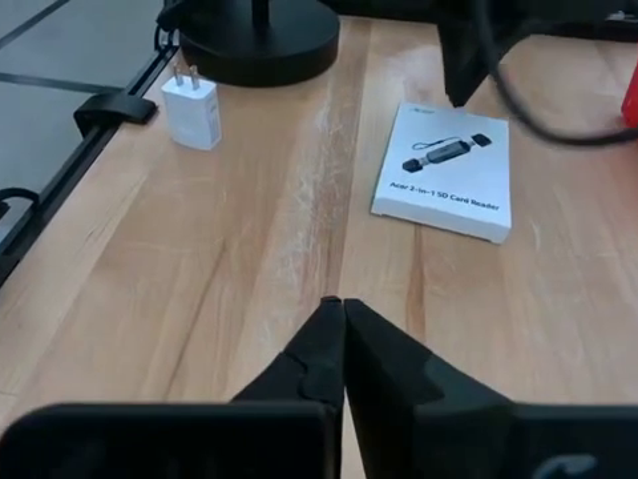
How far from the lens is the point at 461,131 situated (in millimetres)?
322

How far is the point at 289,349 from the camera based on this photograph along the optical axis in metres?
0.076

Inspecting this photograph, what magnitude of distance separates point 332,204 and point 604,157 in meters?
0.219

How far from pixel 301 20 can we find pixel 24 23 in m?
2.524

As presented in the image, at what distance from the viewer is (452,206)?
10.62 inches

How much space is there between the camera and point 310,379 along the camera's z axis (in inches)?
2.52

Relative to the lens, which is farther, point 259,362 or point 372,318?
point 259,362

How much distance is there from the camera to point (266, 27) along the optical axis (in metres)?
0.391

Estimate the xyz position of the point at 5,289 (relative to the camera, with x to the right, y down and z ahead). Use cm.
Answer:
(-17.0, 2.7, 22.2)

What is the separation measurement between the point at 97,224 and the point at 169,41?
23.3cm

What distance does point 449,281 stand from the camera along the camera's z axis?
24.9 centimetres

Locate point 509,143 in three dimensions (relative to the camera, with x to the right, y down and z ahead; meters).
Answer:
(0.149, -0.076, 0.344)

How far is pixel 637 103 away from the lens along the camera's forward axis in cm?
35.2

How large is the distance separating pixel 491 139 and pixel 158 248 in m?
0.243

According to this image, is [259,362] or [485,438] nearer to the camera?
[485,438]

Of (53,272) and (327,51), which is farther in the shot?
(327,51)

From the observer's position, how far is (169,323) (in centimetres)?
21.7

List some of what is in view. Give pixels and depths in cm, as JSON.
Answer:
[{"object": "box", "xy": [444, 173], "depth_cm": 28.8}, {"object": "small white plug-in charger block", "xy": [193, 109], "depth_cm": 28.8}]
